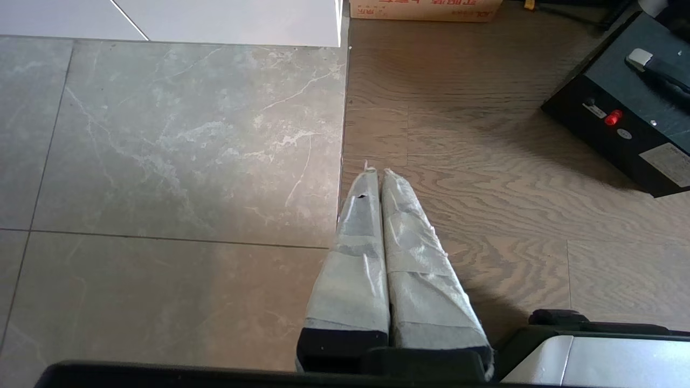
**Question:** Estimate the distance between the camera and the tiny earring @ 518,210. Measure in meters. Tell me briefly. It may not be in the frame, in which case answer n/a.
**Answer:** n/a

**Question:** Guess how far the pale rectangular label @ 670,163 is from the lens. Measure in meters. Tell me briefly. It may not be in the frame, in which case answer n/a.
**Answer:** The depth is 0.580 m.

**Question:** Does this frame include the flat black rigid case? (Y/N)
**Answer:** Y

